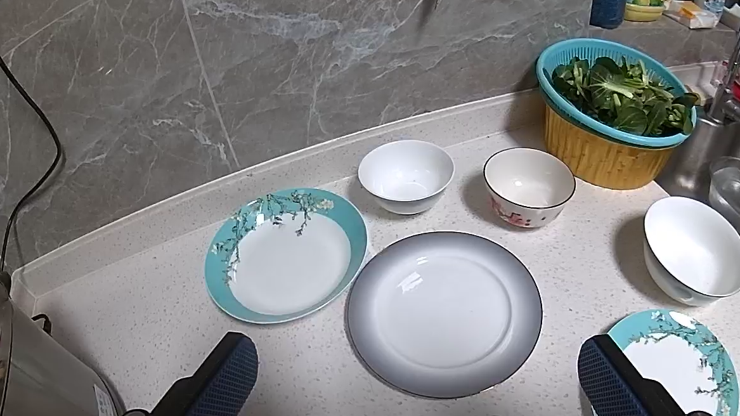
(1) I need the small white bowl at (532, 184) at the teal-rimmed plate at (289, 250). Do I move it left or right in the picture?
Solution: left
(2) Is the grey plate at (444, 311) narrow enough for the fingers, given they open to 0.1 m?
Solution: no
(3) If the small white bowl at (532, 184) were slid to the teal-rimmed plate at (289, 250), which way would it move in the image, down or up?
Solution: down
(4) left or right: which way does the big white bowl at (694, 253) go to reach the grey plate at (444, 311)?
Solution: left
